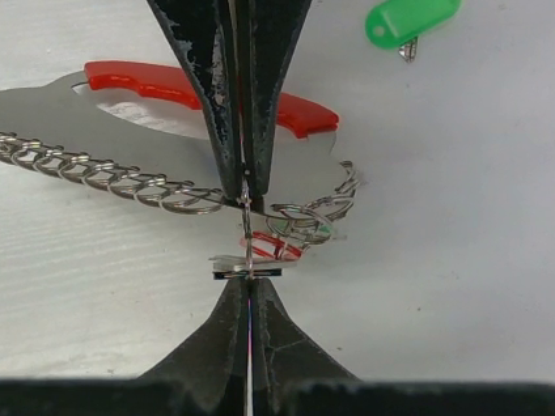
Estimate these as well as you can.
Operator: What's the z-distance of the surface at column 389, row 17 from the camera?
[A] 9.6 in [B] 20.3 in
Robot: A
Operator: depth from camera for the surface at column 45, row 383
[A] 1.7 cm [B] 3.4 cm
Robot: B
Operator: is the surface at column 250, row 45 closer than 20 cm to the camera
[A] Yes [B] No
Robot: A
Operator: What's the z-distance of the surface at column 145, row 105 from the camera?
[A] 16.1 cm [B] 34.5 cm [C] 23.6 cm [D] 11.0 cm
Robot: C
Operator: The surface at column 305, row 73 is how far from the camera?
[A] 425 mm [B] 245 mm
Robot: B
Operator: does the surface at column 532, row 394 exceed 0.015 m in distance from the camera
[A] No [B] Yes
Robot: B
